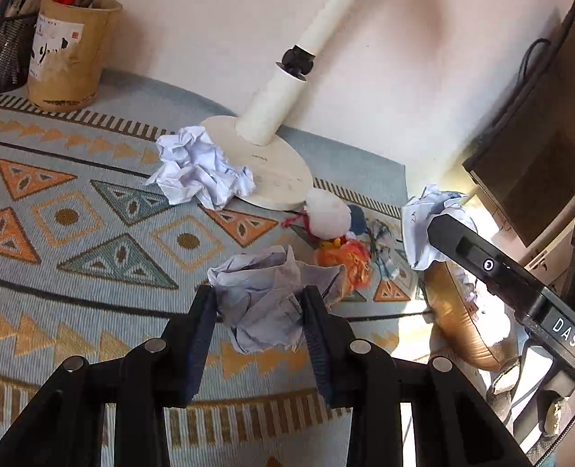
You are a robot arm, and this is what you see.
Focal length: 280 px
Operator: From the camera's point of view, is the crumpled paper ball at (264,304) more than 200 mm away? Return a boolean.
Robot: False
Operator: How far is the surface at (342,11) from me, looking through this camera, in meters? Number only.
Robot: 0.225
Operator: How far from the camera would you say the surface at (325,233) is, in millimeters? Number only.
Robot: 292
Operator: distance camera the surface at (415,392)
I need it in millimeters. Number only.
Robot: 67
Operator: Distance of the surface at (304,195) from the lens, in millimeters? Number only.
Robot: 317
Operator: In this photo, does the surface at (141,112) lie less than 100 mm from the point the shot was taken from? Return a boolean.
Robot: False
